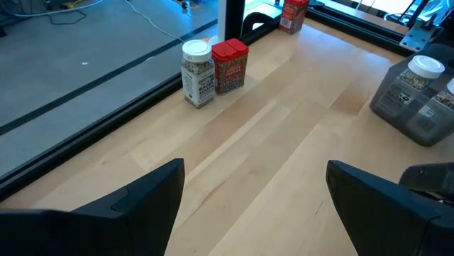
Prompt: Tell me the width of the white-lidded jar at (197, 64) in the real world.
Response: Something like 5.3 centimetres.

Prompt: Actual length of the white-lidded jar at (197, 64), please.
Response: Around 11.1 centimetres, longest side.

